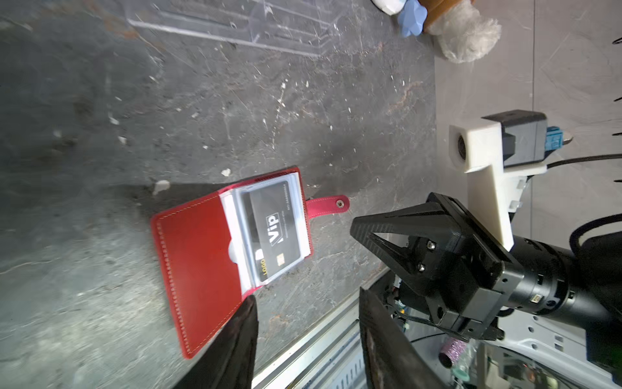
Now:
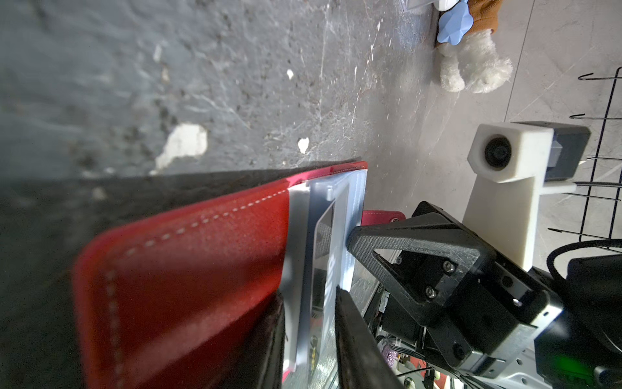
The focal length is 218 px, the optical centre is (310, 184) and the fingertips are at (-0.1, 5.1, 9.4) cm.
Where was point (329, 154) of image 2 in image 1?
[253, 171]
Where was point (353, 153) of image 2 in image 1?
[284, 164]
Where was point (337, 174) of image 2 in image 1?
[260, 181]
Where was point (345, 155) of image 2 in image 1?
[273, 168]
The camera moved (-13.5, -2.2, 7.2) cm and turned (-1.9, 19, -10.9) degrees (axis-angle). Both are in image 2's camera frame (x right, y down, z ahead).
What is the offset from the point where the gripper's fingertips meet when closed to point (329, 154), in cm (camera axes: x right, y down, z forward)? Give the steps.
Same point in image 1: (253, 171)
Lens distortion: small
With the camera's turn undone = (253, 171) rotated by (1.9, -19, 10.9) degrees = (170, 141)
Shift in x = 170 - 329 = -159 px
Pixels from centre = 170 - 310 = -140 px
Depth = (focal length * move right - pixels from centre * move ahead) / shift = (218 * (-13.5) - (-140) * 7.2) / (-159) = (-2943 - (-1008)) / (-159) = -1935 / (-159) = 12.2 cm
Right of the camera = (x - centre x) * depth / focal length = (329 - 310) * 12.2 / 218 = 1.1 cm
Down from the camera = (y - centre y) * depth / focal length = (154 - 184) * 12.2 / 218 = -1.7 cm
Offset = (right, down, depth) - fingertips = (1.1, -1.7, 12.2) - (-0.1, 5.1, 9.4) = (1.2, -6.8, 2.8) cm
Between the fingers? no
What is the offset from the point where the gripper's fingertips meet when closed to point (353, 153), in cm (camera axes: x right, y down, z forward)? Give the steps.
Same point in image 1: (284, 164)
Lens distortion: small
With the camera's turn undone = (284, 164) rotated by (1.9, -19, 10.9) degrees = (211, 142)
Shift in x = 211 - 353 = -142 px
Pixels from centre = 211 - 310 = -99 px
Depth = (focal length * move right - pixels from centre * move ahead) / shift = (218 * (-13.5) - (-99) * 7.2) / (-142) = (-2943 - (-712.8)) / (-142) = -2230.2 / (-142) = 15.7 cm
Right of the camera = (x - centre x) * depth / focal length = (353 - 310) * 15.7 / 218 = 3.1 cm
Down from the camera = (y - centre y) * depth / focal length = (153 - 184) * 15.7 / 218 = -2.2 cm
Offset = (right, down, depth) - fingertips = (3.1, -2.2, 15.7) - (-0.1, 5.1, 9.4) = (3.2, -7.3, 6.3) cm
Between the fingers? no
